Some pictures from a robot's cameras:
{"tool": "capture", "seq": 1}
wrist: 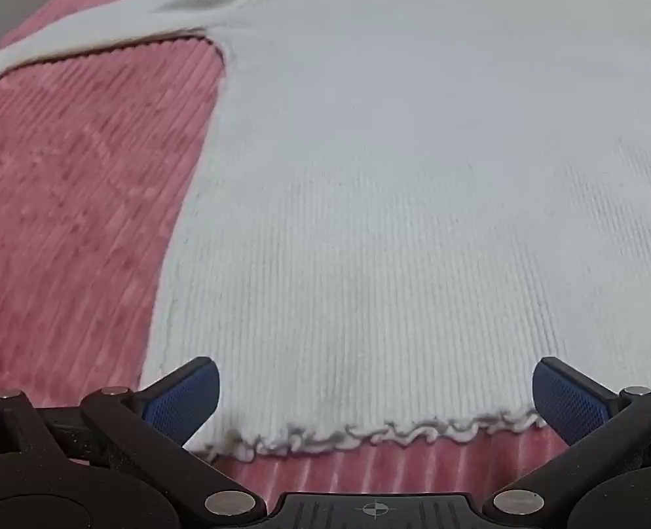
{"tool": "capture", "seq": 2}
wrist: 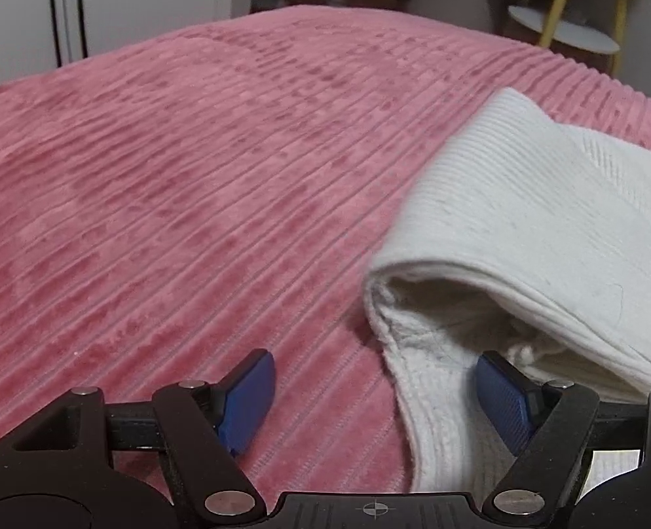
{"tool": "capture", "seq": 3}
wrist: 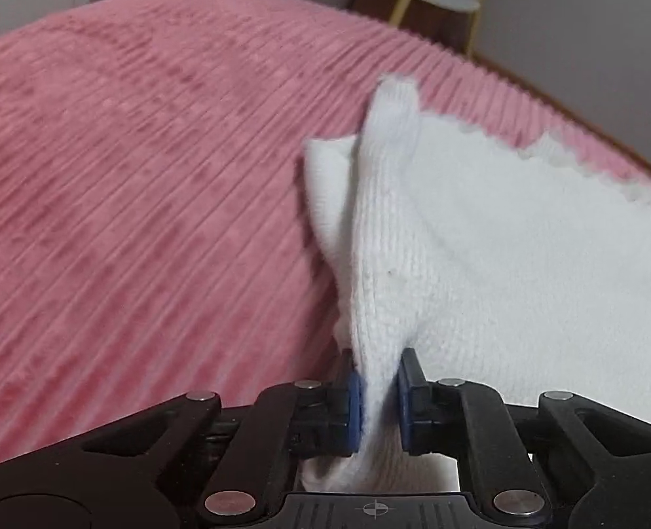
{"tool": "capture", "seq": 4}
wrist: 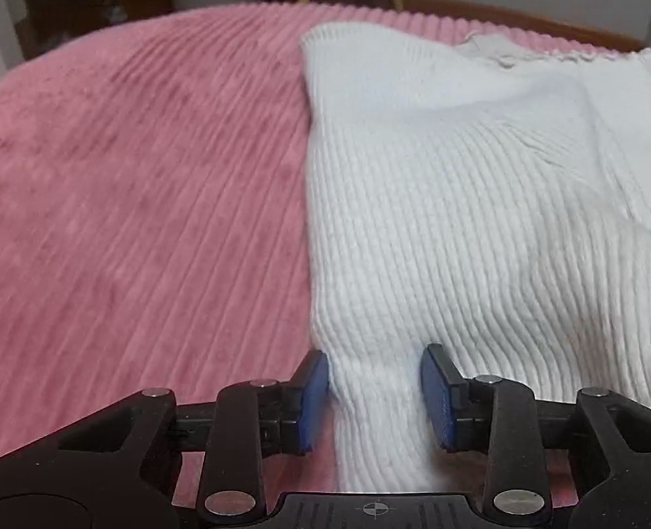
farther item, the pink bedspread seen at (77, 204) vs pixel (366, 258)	pink bedspread seen at (77, 204)
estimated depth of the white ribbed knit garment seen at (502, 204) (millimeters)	167
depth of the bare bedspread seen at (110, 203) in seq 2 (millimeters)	214
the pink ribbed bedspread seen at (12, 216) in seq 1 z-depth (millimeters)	297
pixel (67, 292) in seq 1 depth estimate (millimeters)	260
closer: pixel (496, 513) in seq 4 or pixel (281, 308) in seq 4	pixel (496, 513) in seq 4
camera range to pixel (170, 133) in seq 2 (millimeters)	258
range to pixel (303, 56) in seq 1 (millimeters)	349
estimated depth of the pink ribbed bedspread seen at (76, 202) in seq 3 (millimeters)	227
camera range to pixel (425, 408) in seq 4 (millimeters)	143
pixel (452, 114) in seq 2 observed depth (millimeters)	288
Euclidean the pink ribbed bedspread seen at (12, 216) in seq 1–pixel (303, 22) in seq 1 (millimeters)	277
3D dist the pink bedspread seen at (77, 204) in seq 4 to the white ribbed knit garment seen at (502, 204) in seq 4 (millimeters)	231
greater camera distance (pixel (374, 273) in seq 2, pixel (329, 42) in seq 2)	pixel (329, 42) in seq 2
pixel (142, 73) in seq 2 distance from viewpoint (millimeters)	322
